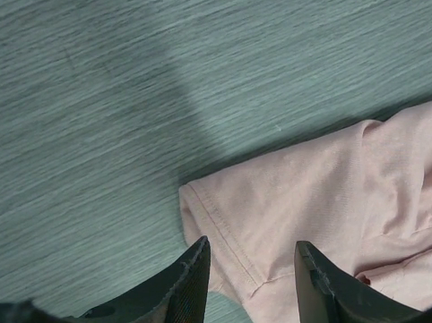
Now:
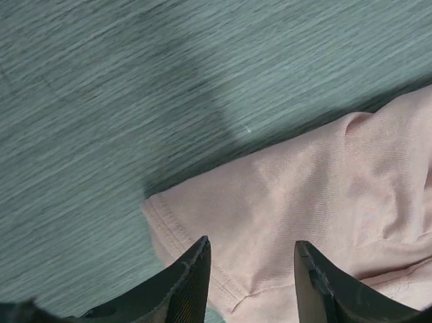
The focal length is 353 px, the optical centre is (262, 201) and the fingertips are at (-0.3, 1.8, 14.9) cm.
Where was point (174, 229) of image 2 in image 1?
[211, 213]
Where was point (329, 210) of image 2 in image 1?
[347, 202]
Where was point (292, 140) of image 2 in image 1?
[317, 140]
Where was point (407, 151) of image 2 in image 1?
[411, 155]
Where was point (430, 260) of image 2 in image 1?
[420, 255]
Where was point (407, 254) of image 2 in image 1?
[401, 249]
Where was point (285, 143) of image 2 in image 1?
[311, 142]
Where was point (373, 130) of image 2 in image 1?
[384, 135]
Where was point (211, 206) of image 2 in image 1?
[246, 193]
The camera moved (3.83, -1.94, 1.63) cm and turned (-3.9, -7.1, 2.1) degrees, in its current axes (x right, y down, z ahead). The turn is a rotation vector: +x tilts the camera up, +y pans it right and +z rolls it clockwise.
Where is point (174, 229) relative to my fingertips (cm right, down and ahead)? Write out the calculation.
Match in image 1: (211, 213)
Lens distortion: small
Corrected for the turn = (211, 213) rotated by (3.9, 7.1, -2.1) degrees = (255, 190)
Shift in x = 255 − 174 = 81 px
Pixels from centre = 255 − 262 = -7 px
Depth = (focal length × move right − pixels from centre × move ahead) ÷ shift = (353 × 3.83 − (-7) × 1.63) ÷ 81 = (1351.99 − (-11.41)) ÷ 81 = 1363.4 ÷ 81 = 16.8 cm
Right of the camera = (x − centre x) × depth ÷ focal length = (174 − 262) × 16.8 ÷ 353 = -4.2 cm
Down from the camera = (y − centre y) × depth ÷ focal length = (229 − 201) × 16.8 ÷ 353 = 1.3 cm
From the fingertips = (right, down, depth) − fingertips = (-4.2, 1.3, 16.8) − (-0.3, 1.8, 14.9) = (-3.9, -0.5, 1.9) cm
Would closing now pinch that exact spot? no
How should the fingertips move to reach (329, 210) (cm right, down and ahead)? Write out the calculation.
Match in image 1: (347, 202)
Lens distortion: small
Corrected for the turn = (347, 202) rotated by (3.9, 7.1, -2.1) degrees = (395, 173)
Shift in x = 395 − 329 = 66 px
Pixels from centre = 395 − 262 = 133 px
Depth = (focal length × move right − pixels from centre × move ahead) ÷ shift = (353 × 3.83 − 133 × 1.63) ÷ 66 = (1351.99 − 216.79) ÷ 66 = 1135.2 ÷ 66 = 17.2 cm
Right of the camera = (x − centre x) × depth ÷ focal length = (329 − 262) × 17.2 ÷ 353 = 3.3 cm
Down from the camera = (y − centre y) × depth ÷ focal length = (210 − 201) × 17.2 ÷ 353 = 0.4 cm
From the fingertips = (right, down, depth) − fingertips = (3.3, 0.4, 17.2) − (-0.3, 1.8, 14.9) = (3.6, -1.4, 2.3) cm
Would closing now pinch that exact spot? no
